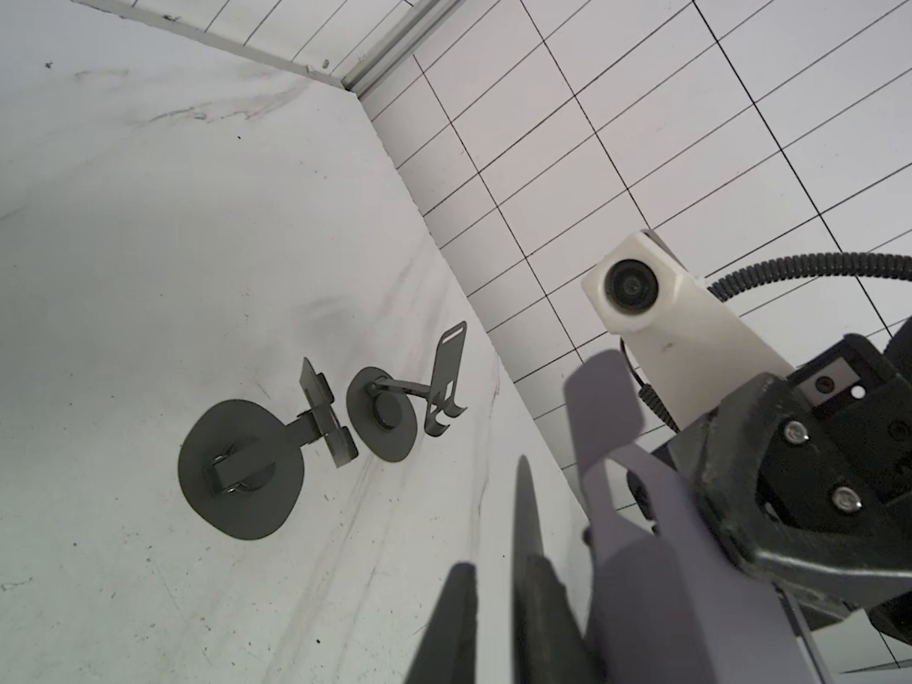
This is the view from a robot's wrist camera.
Q: Give the horizontal offset in the image from the fingertips to the black stand at (x=241, y=463). Reply in plain English.
A: Approximately 14.4 centimetres to the left.
Q: Forward distance along the gripper's axis, fingertips to the black stand at (x=241, y=463)? Reply in plain English.
A: Something like 16.8 centimetres.
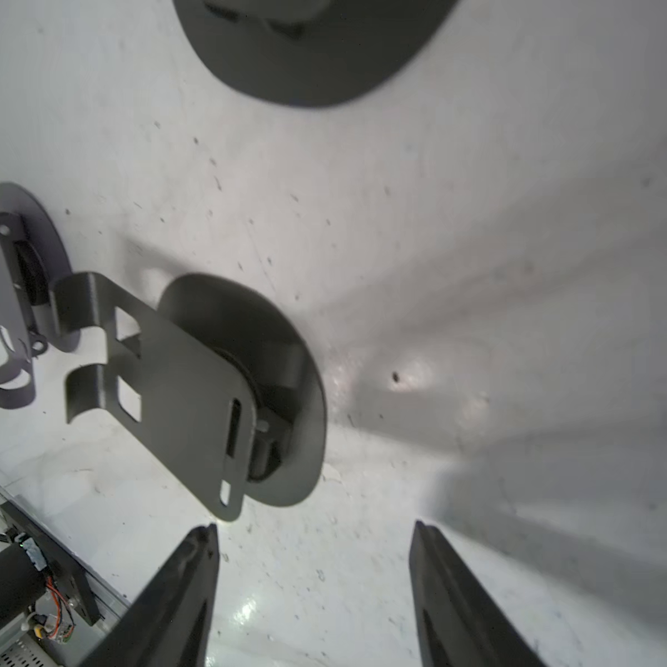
Q: Give the horizontal offset in the image from the fingertips to the round base disc at (x=223, y=313). Reply in plain English.
A: Approximately 3.1 centimetres to the left.
Q: Forward distance along the gripper's axis, fingertips to the round base disc at (x=223, y=313)? Reply in plain English.
A: Something like 5.0 centimetres.
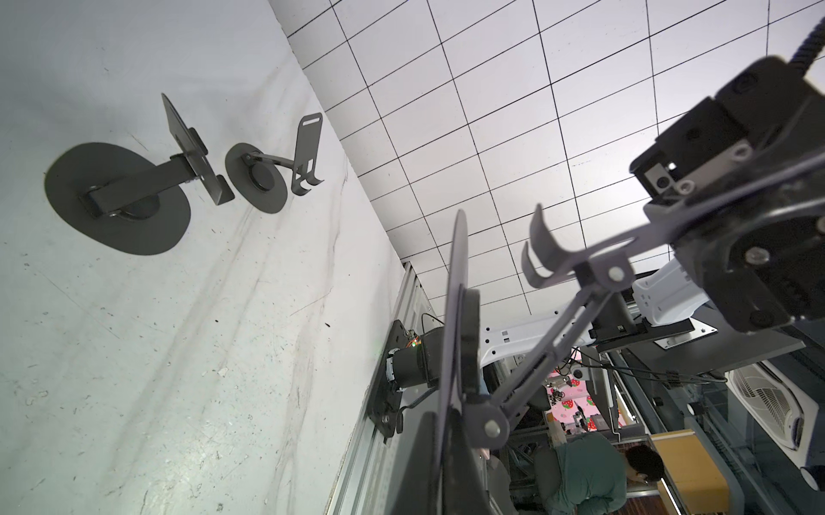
Q: Give the horizontal offset in the image from the fingertips to the grey-violet folding metal phone stand at (x=118, y=197). Reply in plain English.
A: Approximately 22.4 centimetres to the left.
Q: Forward distance along the gripper's axis, fingertips to the grey-violet folding metal phone stand at (x=118, y=197)? Reply in plain English.
A: Something like 14.4 centimetres.
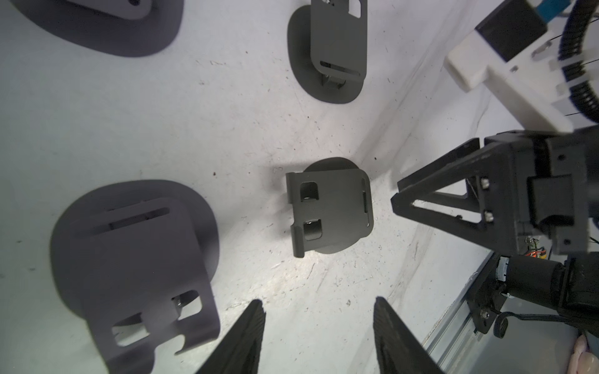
Q: Give the horizontal offset in the image from the fingertips to the dark grey metal phone stand at (x=327, y=34). Reply in plain English.
A: Approximately 1.4 centimetres to the right.
Q: Forward distance along the gripper's axis, fingertips to the dark grey metal phone stand at (x=327, y=34)? Reply in plain English.
A: Something like 14.0 centimetres.
